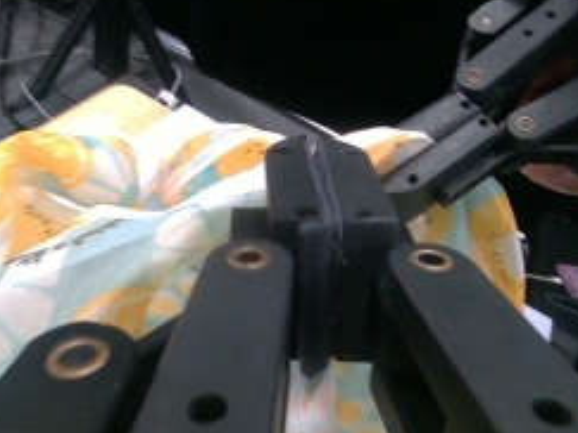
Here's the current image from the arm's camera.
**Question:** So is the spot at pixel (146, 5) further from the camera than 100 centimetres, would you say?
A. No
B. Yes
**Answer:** B.

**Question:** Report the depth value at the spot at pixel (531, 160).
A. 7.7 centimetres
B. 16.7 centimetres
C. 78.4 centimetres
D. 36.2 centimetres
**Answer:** B.

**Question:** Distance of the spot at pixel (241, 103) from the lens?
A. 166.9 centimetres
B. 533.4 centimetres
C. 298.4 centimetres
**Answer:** A.

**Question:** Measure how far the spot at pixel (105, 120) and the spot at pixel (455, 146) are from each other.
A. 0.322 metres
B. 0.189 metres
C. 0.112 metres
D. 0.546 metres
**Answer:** D.

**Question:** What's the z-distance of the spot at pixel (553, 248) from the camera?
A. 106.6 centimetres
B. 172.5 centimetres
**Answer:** A.

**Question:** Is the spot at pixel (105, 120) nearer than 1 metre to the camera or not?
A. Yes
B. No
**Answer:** A.

